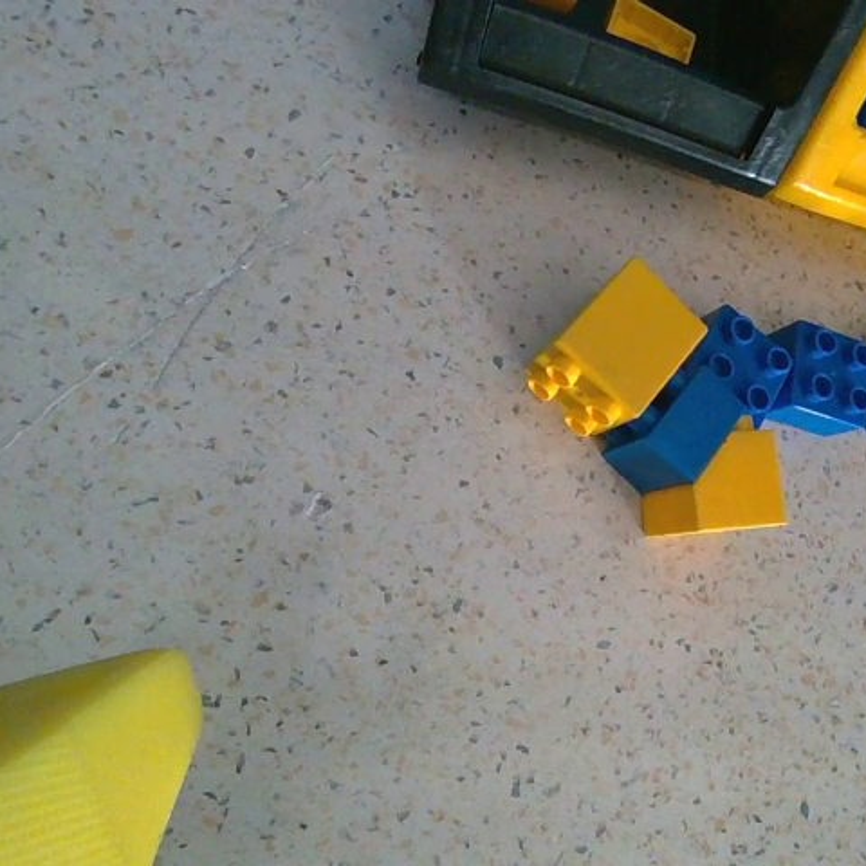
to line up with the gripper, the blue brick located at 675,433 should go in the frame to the left.
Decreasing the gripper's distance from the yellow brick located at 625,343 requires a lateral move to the right.
